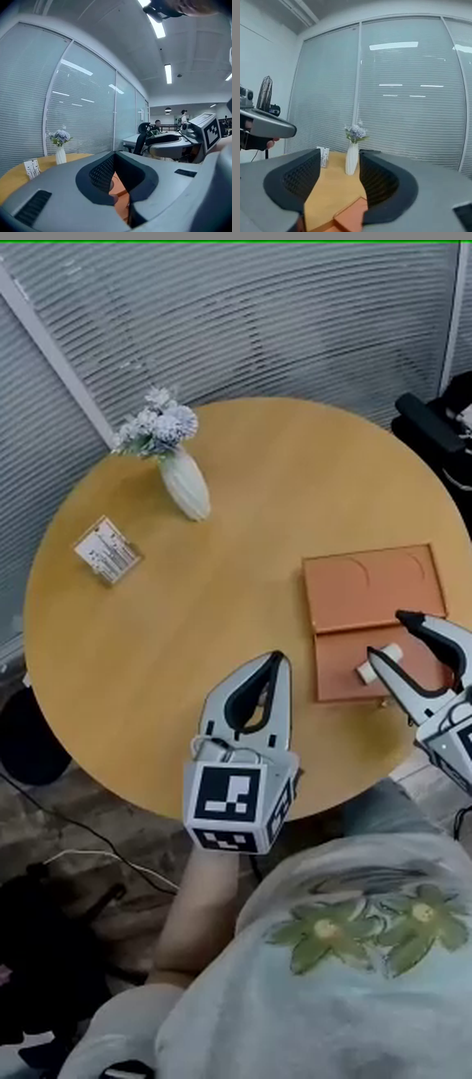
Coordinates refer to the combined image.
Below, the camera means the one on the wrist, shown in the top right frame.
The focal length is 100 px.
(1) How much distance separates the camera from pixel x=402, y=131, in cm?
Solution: 90.5 cm or so.
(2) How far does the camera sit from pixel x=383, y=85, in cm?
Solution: It's about 96.3 cm away.
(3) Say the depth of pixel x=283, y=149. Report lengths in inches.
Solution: It's 55.6 in away.
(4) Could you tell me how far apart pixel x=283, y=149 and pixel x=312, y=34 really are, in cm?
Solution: Looks like 216.0 cm.
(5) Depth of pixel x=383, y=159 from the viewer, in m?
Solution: 0.088 m.
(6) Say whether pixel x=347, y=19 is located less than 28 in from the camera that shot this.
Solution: no
